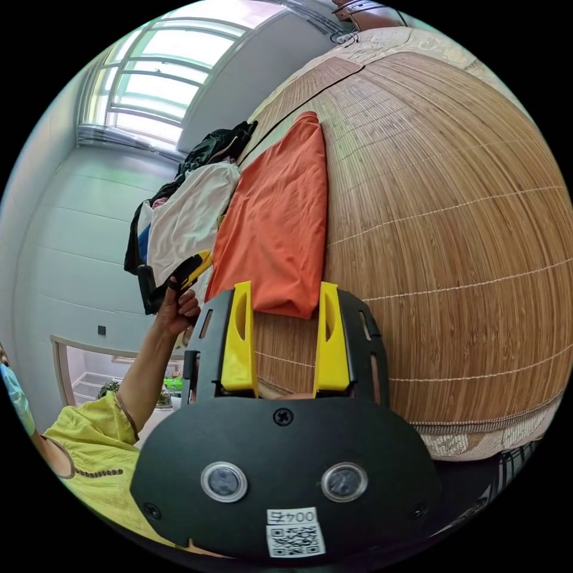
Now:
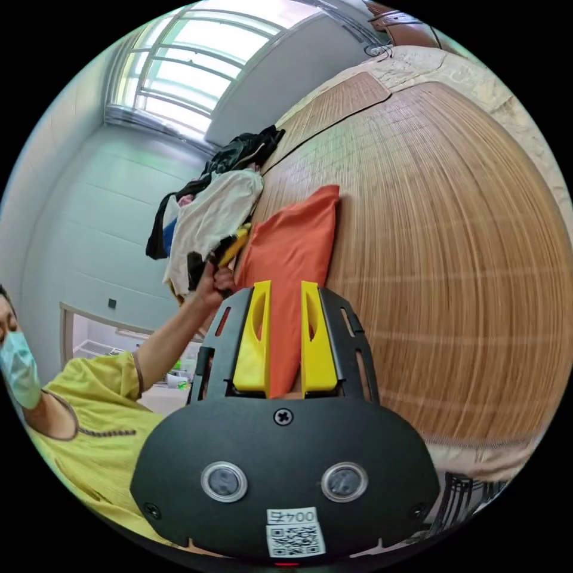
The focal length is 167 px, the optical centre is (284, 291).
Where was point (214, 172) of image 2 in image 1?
[187, 171]
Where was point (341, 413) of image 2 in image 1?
on the gripper
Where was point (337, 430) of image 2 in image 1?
on the gripper
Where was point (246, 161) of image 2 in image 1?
[220, 155]
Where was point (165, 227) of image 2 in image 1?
[139, 235]
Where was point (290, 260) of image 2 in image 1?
[284, 227]
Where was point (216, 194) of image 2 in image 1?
[191, 189]
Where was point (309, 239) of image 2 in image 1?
[304, 196]
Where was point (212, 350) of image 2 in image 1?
on the gripper
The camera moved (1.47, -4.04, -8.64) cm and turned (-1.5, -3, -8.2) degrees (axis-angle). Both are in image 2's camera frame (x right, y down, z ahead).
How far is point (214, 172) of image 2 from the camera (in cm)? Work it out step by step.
Same point in image 1: (187, 171)
Lens distortion: too large to triangulate
Depth by eye ≈ 71.7 cm
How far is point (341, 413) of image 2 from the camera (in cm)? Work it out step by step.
Same point in image 1: it moves with the camera, so can't triangulate
Depth by eye ≈ 4.5 cm
